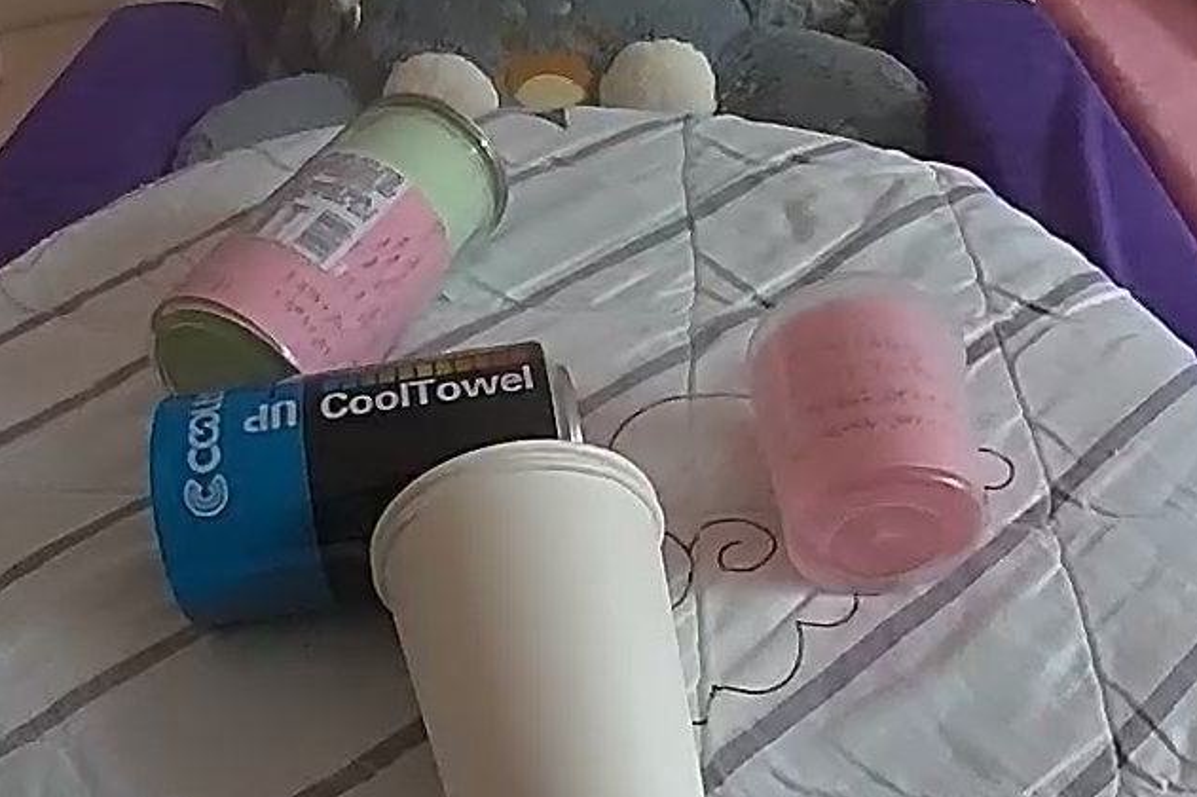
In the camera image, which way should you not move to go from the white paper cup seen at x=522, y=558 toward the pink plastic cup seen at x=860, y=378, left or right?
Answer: Left.
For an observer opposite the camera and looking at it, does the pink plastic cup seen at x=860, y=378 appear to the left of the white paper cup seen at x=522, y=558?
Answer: Yes.
